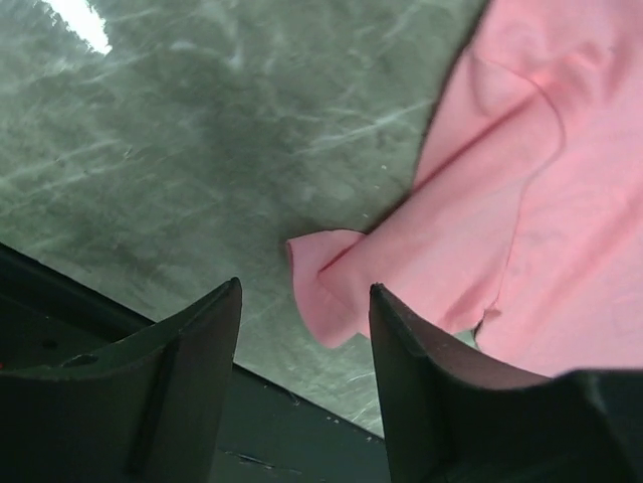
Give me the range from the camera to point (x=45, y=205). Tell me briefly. About 153 millimetres.
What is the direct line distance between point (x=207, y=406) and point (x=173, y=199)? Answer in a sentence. It comes to 92 millimetres.
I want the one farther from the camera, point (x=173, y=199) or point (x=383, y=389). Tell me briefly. Point (x=173, y=199), by depth.
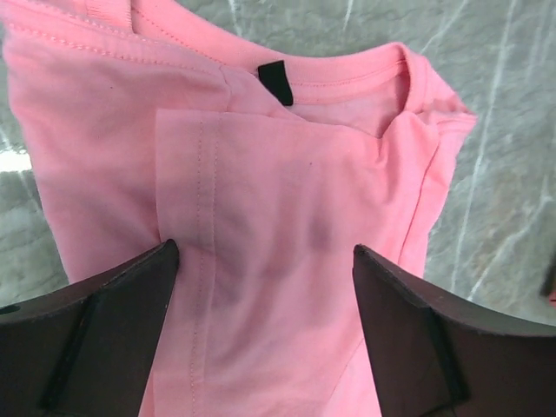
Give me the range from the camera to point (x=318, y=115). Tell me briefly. About 179 millimetres.
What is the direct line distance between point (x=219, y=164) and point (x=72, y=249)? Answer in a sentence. It comes to 67 millimetres.
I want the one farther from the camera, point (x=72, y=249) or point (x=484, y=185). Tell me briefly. Point (x=484, y=185), by depth.
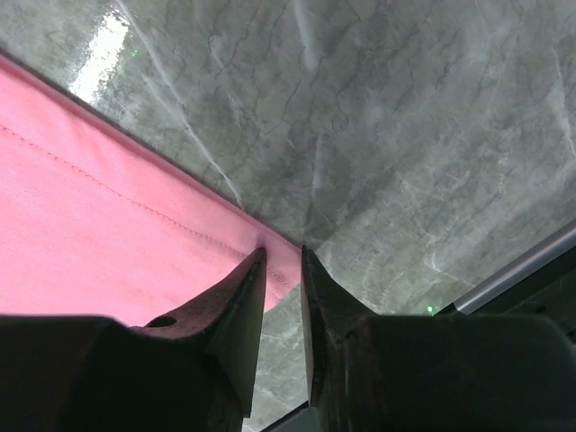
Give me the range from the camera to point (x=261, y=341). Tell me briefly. About 189 millimetres.
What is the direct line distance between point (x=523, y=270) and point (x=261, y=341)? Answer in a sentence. It comes to 139 millimetres.
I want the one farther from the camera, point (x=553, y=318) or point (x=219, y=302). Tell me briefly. Point (x=553, y=318), by depth.
